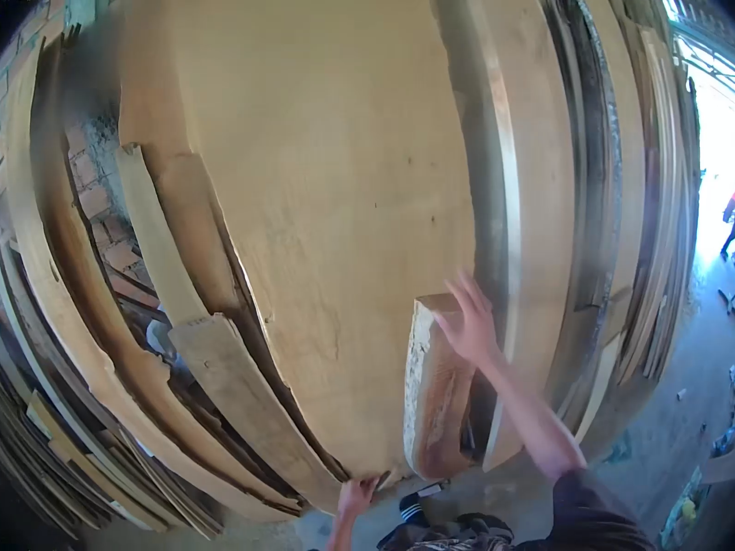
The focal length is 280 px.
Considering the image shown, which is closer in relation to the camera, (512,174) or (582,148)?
(512,174)

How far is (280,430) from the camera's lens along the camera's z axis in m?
0.710

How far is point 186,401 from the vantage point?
0.670 metres

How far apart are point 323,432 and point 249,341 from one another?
35.8 centimetres

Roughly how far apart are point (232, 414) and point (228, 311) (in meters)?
0.291

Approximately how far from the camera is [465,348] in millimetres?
464

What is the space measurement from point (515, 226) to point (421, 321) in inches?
11.81

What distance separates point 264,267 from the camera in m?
0.469

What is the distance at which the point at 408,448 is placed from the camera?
0.853m

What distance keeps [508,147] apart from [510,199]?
115 mm

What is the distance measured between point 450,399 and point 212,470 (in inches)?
35.30

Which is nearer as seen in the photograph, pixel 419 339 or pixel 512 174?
pixel 512 174

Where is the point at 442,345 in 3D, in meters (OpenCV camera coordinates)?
(0.168, 0.158, 0.609)

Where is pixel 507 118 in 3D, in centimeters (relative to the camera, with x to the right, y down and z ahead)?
(27.6, -31.5, 45.4)

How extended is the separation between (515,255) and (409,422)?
563 mm

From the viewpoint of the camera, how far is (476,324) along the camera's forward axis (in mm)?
450

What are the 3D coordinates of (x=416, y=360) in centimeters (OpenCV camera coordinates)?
(11.2, 19.7, 62.9)

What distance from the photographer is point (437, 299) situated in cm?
60.6

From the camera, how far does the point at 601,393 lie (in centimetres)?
90.7

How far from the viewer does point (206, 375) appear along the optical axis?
0.574 meters
